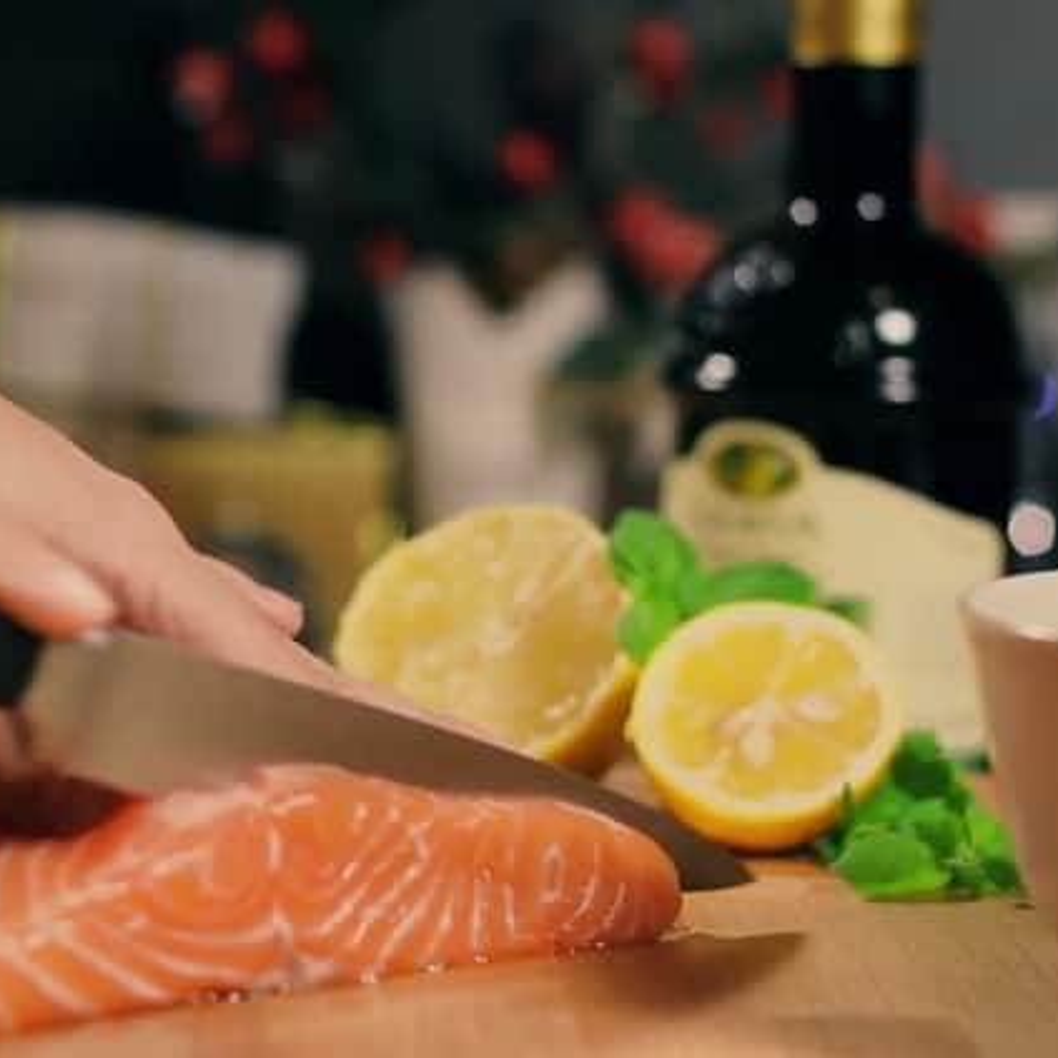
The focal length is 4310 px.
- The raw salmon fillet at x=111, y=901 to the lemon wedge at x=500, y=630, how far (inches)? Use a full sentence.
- The direct distance between the raw salmon fillet at x=111, y=901 and the lemon wedge at x=500, y=630 works out to 7.7 inches.
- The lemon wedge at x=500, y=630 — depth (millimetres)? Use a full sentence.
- Looking through the camera, the lemon wedge at x=500, y=630 is about 904 millimetres away.
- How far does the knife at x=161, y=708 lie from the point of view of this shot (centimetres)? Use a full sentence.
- The z-distance from the camera to the knife at x=161, y=708 is 73.3 centimetres.
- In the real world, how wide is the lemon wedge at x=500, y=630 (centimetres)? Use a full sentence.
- The lemon wedge at x=500, y=630 is approximately 6.0 centimetres in width.
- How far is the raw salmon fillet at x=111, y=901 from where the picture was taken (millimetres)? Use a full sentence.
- The raw salmon fillet at x=111, y=901 lies at roughly 728 millimetres from the camera.
